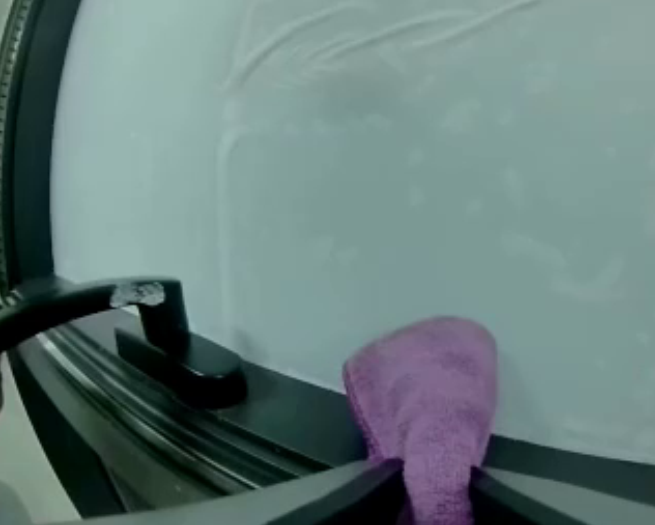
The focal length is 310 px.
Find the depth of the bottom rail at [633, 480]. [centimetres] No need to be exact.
It's 8 centimetres away.
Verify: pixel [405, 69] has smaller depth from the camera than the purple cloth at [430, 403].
no
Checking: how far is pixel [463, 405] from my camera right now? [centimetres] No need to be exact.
Looks like 9 centimetres.
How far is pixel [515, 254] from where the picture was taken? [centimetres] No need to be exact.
Approximately 12 centimetres.
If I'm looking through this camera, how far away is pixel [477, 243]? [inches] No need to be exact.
Roughly 5 inches.
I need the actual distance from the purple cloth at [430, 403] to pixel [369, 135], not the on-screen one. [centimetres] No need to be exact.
Roughly 13 centimetres.
